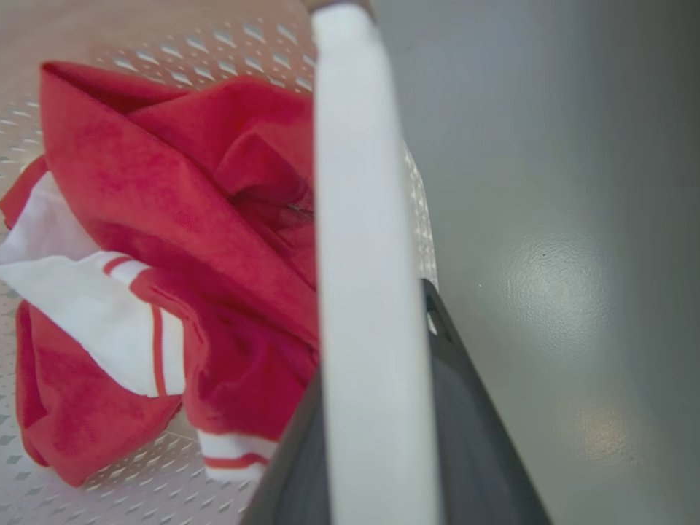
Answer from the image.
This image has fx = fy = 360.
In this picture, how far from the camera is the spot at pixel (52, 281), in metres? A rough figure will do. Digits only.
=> 0.15
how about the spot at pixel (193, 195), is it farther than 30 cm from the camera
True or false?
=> false
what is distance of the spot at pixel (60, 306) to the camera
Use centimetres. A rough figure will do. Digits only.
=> 15
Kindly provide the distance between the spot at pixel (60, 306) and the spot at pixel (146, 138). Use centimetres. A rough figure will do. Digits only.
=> 8
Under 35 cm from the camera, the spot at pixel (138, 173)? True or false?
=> true
